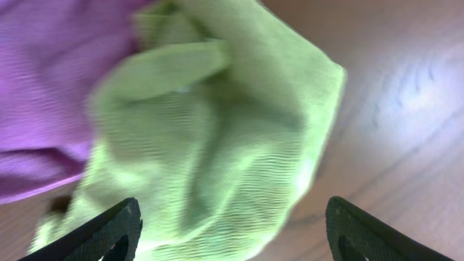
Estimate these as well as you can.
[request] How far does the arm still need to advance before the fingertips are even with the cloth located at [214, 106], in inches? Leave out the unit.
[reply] 2.6
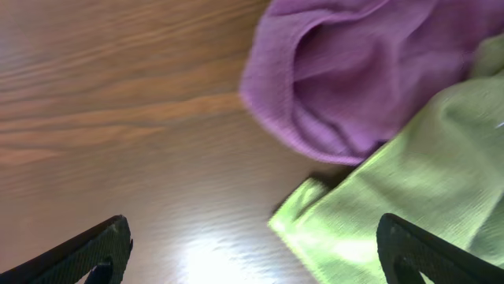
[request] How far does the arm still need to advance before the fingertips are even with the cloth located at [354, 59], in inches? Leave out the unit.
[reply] 3.7
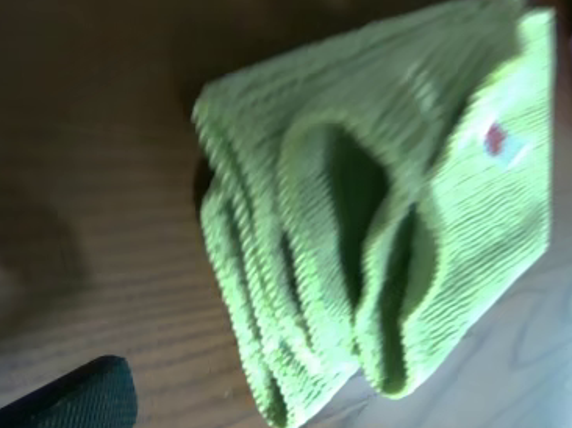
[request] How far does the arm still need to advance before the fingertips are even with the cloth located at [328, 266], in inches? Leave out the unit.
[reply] 1.5
